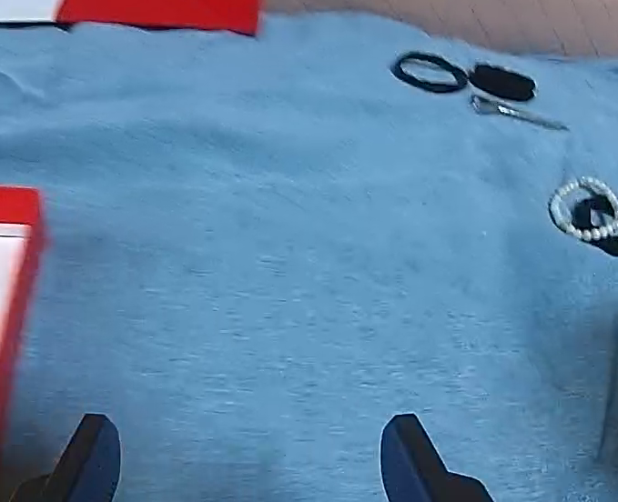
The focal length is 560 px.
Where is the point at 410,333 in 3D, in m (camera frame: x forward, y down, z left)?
(0.236, 0.035, -0.044)

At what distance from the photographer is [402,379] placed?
219mm

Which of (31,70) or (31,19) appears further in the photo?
(31,19)

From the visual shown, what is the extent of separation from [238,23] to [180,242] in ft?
0.805

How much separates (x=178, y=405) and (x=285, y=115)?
0.198m

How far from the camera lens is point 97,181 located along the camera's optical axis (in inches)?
10.60

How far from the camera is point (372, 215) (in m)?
0.282

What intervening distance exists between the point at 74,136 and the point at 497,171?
25.1 centimetres

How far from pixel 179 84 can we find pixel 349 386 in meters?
0.234

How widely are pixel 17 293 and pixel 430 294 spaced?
0.177m

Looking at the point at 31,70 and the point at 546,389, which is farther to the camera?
the point at 31,70

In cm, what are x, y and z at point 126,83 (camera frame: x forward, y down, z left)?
(34.1, -11.1, 11.7)

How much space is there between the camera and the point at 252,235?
0.259 metres

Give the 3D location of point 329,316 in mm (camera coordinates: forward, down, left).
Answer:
(235, 27, -9)

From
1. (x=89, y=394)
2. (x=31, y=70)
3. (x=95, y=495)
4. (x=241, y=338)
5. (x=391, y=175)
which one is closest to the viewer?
(x=95, y=495)

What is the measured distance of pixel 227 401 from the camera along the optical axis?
0.658 feet

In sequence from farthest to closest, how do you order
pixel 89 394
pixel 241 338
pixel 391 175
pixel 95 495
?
pixel 391 175
pixel 241 338
pixel 89 394
pixel 95 495

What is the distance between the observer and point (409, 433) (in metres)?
0.106

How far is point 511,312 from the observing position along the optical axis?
0.254 m

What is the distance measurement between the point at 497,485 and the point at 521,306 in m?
0.095

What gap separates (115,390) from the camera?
195 millimetres

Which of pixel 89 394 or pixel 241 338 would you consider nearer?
pixel 89 394

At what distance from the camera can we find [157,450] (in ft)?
0.596
